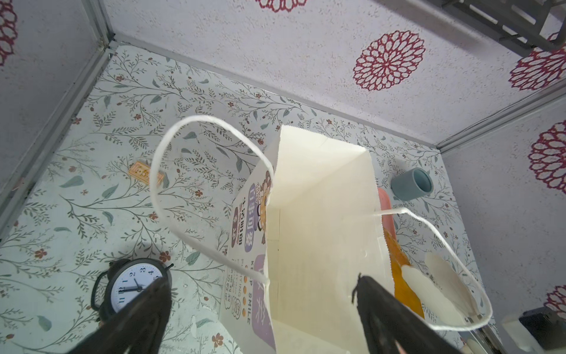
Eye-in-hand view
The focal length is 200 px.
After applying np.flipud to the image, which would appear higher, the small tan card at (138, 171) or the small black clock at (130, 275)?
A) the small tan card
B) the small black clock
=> B
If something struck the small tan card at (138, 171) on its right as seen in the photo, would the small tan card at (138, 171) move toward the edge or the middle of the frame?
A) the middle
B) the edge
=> B
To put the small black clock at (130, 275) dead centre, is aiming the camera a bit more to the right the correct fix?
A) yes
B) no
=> B
